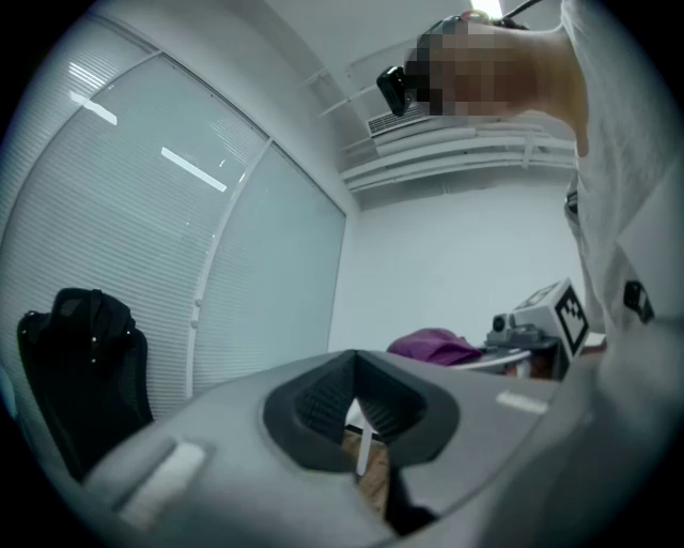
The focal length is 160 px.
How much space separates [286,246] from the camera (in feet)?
3.882

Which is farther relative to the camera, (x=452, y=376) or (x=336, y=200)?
(x=336, y=200)

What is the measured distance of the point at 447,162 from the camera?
128.8cm

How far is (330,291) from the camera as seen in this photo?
1.606 meters

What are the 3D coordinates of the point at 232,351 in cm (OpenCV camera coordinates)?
(-68.2, 47.7, 78.9)

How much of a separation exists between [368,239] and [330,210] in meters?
0.549

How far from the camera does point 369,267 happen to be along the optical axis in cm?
171.6

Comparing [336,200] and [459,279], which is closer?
[459,279]

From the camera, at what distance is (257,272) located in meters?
0.973

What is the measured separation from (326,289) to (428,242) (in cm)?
112.9

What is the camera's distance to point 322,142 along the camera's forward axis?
1512 mm

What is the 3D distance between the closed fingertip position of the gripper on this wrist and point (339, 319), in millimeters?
1592

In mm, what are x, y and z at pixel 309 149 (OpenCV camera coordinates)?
(-371, -1222, 1360)

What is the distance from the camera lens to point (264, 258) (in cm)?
102.4

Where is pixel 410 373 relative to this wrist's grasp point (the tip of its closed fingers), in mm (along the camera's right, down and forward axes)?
(22, -6, -44)

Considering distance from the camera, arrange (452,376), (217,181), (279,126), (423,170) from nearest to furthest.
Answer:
1. (452,376)
2. (217,181)
3. (279,126)
4. (423,170)

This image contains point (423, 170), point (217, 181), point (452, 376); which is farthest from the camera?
point (423, 170)

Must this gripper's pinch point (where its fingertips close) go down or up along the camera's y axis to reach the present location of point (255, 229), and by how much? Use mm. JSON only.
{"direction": "up", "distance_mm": 334}

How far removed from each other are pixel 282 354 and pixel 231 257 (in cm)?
78.1

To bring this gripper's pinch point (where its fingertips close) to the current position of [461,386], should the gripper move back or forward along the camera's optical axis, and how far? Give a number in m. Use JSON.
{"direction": "back", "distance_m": 0.063}

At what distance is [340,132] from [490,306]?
8.743ft

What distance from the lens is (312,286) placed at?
139.8 cm

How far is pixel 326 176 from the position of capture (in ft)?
5.178

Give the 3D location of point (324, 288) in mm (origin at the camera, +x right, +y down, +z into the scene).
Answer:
(-213, 159, 1531)

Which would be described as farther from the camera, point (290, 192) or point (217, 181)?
point (290, 192)

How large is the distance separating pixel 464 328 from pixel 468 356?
1384 mm

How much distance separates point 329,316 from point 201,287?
1138mm
